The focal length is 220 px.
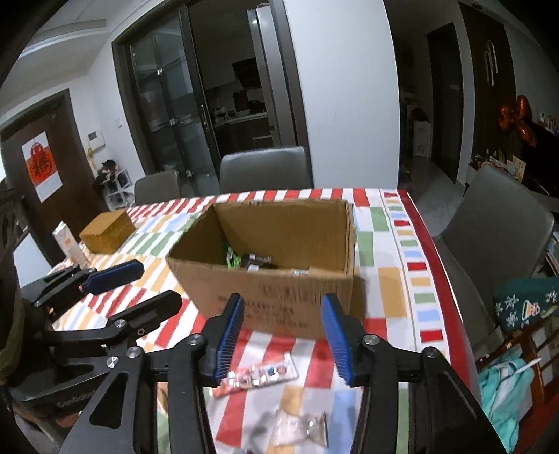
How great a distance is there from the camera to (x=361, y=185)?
1374 millimetres

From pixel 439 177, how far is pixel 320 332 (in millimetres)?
2900

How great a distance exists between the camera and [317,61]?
91.0cm

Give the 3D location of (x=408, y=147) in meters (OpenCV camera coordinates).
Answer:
(2.024, -1.494, 2.809)

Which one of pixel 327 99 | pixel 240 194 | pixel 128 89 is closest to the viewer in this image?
pixel 240 194

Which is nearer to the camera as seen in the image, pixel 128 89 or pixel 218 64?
pixel 128 89

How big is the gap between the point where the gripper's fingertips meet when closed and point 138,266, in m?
0.127

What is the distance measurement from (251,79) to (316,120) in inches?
102.31

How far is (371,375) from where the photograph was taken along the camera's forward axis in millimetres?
62

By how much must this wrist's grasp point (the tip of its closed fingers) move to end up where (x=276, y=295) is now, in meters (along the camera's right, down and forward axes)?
(-0.008, 0.021, 0.094)

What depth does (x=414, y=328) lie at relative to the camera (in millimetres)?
264

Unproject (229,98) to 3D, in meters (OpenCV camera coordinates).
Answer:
(-0.934, -2.484, 3.082)

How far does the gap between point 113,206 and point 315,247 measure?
7.805ft

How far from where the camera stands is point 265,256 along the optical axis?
1.316 ft

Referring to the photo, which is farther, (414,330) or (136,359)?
(414,330)

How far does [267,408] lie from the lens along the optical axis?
21.8 cm

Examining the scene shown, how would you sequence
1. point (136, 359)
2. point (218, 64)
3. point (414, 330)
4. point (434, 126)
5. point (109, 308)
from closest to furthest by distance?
point (136, 359), point (414, 330), point (109, 308), point (434, 126), point (218, 64)

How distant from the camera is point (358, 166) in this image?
129.1 cm

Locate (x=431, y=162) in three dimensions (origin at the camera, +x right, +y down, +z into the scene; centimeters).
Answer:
(227.9, -119.9, 257.5)

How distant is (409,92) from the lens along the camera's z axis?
2366 millimetres

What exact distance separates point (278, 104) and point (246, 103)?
2.348 metres

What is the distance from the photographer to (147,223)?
0.700 m

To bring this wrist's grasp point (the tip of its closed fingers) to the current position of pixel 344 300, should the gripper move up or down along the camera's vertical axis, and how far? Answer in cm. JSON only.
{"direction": "down", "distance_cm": 2.4}

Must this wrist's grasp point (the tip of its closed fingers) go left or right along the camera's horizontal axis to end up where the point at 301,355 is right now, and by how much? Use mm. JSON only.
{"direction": "right", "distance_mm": 25}

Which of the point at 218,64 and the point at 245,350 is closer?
the point at 245,350

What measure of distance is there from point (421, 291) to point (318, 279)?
0.245 m

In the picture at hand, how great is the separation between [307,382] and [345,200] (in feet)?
0.837
